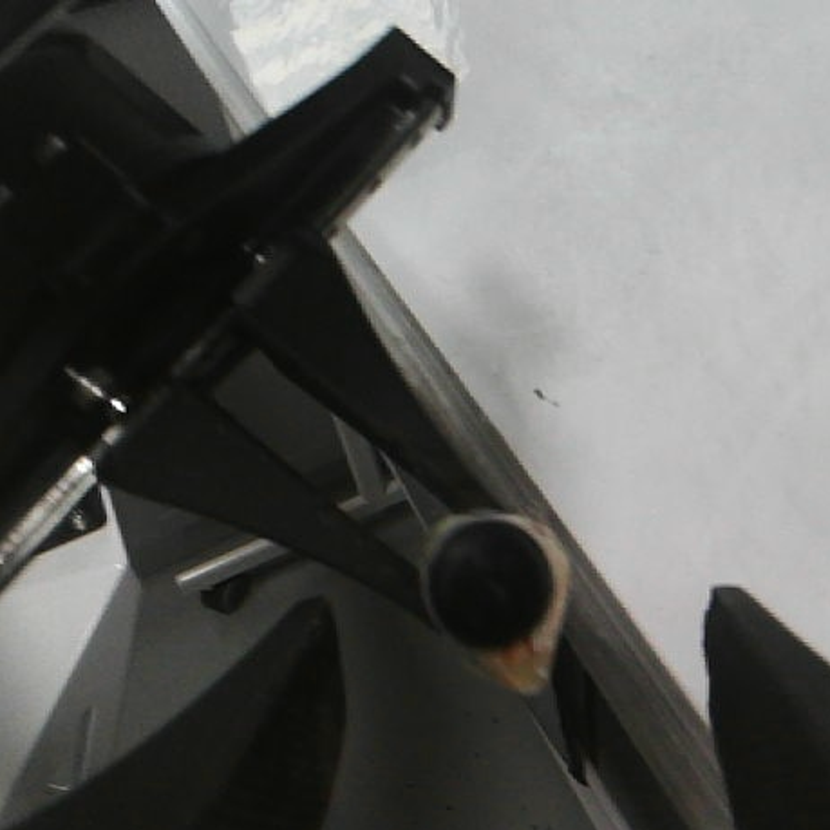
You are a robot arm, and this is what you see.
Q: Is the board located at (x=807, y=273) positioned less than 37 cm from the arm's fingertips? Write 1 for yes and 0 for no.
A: 1
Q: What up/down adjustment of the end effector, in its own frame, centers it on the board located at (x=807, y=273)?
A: The gripper's vertical error to the board located at (x=807, y=273), expressed in its own frame, is 0.021 m up.
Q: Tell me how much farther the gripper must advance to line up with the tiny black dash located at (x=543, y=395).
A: I'd say 0.185 m.
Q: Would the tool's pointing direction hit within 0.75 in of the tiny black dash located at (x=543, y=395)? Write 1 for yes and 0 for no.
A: 0
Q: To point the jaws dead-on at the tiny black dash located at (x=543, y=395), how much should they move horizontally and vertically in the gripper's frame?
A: The gripper should go 0.008 m to the right and 0.028 m down.
